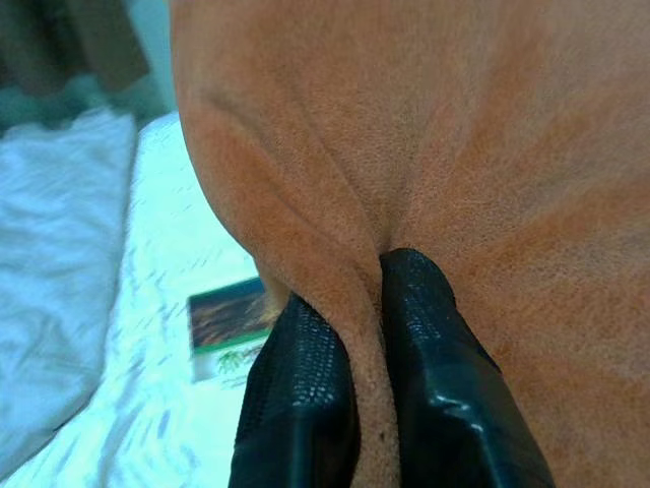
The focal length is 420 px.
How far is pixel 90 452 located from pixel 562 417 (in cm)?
42.2

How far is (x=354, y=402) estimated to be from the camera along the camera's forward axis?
57mm

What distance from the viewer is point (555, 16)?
0.367ft

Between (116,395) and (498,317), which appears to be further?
(116,395)

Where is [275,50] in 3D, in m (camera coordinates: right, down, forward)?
(-0.014, -0.050, 0.104)

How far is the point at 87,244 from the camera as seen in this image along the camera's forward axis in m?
0.590

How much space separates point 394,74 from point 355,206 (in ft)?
0.141

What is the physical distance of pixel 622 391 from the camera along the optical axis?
0.078 meters

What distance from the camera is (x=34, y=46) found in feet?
2.723

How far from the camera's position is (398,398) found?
6.0 centimetres

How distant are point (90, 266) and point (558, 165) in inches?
23.41

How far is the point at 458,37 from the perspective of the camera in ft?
0.365

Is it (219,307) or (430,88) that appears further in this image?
(219,307)

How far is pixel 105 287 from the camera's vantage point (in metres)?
0.528

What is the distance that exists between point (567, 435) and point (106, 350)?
49.2 centimetres

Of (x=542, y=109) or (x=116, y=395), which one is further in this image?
(x=116, y=395)

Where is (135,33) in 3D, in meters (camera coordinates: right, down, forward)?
(-0.424, -0.465, 0.882)

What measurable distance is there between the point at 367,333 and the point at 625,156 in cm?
8.9

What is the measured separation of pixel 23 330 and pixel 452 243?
0.540 m

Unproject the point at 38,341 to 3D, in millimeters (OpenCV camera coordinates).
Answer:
(-327, 107, 453)

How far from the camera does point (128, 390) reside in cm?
41.6

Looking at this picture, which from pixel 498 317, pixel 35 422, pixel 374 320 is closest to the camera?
pixel 374 320

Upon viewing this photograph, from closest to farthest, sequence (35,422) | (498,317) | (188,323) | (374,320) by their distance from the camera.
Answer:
(374,320) < (498,317) < (35,422) < (188,323)
